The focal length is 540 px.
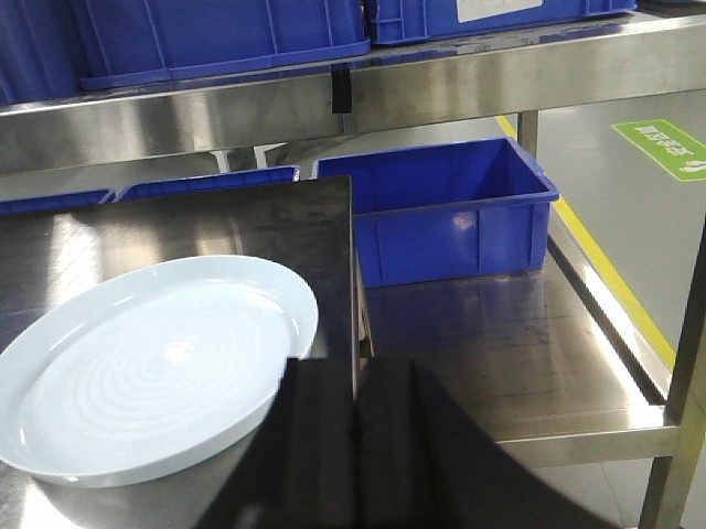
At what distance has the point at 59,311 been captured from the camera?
0.36 metres

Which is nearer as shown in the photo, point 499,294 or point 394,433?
point 394,433

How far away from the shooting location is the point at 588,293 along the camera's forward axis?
1024mm

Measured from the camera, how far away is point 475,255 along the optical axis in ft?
3.66

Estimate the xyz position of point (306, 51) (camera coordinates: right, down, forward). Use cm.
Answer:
(-5.8, -23.8, 67.2)

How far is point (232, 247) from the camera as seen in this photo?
45.4 cm

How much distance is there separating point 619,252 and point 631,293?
0.19m

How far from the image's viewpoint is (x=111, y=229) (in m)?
0.52

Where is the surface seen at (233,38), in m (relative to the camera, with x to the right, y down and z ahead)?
(-0.145, -0.252, 0.667)

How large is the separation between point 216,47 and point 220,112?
201 millimetres

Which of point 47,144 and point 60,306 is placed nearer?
point 60,306

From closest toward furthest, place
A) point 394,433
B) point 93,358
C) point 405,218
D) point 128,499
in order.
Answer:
point 394,433 < point 128,499 < point 93,358 < point 405,218

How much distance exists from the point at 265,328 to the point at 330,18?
0.46 metres

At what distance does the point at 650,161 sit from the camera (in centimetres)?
203.6

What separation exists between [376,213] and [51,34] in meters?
0.61

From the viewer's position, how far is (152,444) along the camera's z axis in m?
0.27

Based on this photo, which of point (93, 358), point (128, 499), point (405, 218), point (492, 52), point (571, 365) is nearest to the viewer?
point (128, 499)

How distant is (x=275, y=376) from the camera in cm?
30.1

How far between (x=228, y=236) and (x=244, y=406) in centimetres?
21.5

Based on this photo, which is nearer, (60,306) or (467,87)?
(60,306)

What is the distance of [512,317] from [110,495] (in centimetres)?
85.4

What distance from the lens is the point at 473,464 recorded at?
0.08m

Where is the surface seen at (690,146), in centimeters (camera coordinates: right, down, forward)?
(122.9, -36.5, 202.2)
